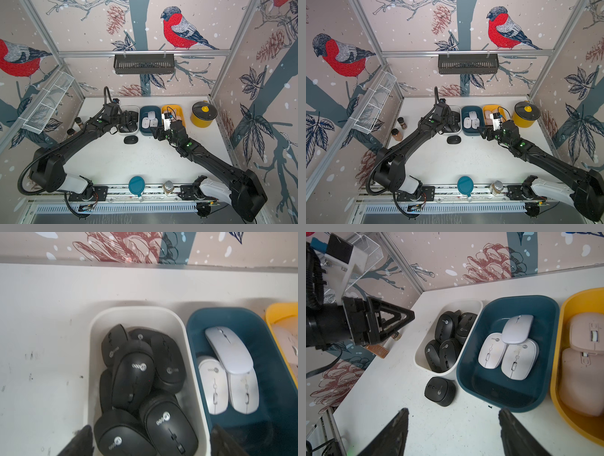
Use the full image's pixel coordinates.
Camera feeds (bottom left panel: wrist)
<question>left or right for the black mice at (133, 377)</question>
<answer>Left.</answer>
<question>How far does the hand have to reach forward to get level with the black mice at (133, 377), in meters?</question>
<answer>Roughly 0.107 meters.</answer>
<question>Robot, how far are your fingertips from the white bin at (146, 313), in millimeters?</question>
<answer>Roughly 216 millimeters.</answer>
